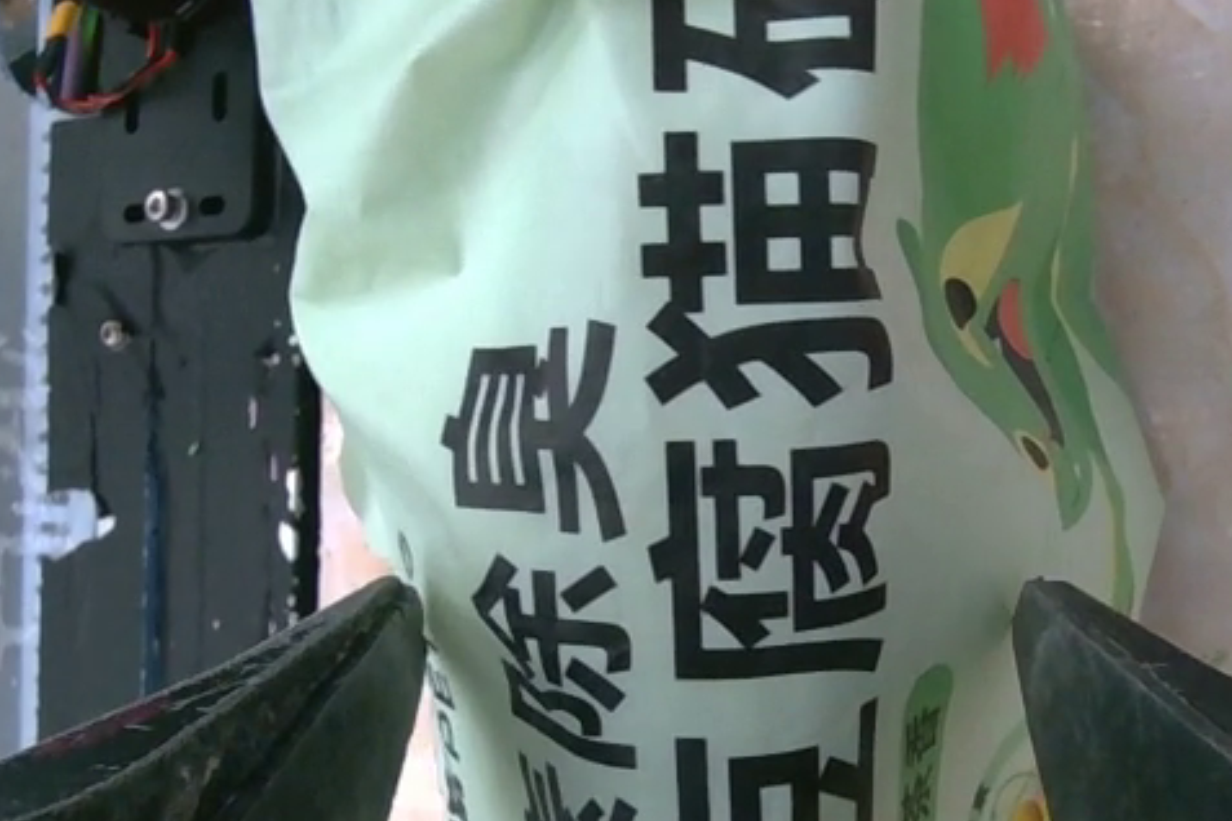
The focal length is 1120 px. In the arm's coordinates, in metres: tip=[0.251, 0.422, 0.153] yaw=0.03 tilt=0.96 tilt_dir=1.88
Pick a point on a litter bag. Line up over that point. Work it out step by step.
Litter bag: pixel (683, 107)
Going straight down, the gripper lands at: (725, 605)
Error right in the image: about 0.010 m (measured in the arm's xy plane; from this camera angle, the point appears left of the landing spot)
Error up in the image: about 0.054 m
Image right, in the arm's axes = (cos(yaw), sin(yaw)) = (cos(0.03), sin(0.03)) = (1.000, 0.030)
Image up, in the arm's axes = (-sin(yaw), cos(yaw)) = (-0.030, 1.000)
Move = error right * image right + error up * image up = 0.010 * (1.000, 0.030) + 0.054 * (-0.030, 1.000) = (0.008, 0.054) m
Target = tip + move = (0.251, 0.422) + (0.008, 0.054) = (0.259, 0.476) m
Distance to move = sqrt(0.008^2 + 0.054^2) = 0.055 m
Lined up before the move (within 0.02 m)? 0.055 >= 0.02, so no
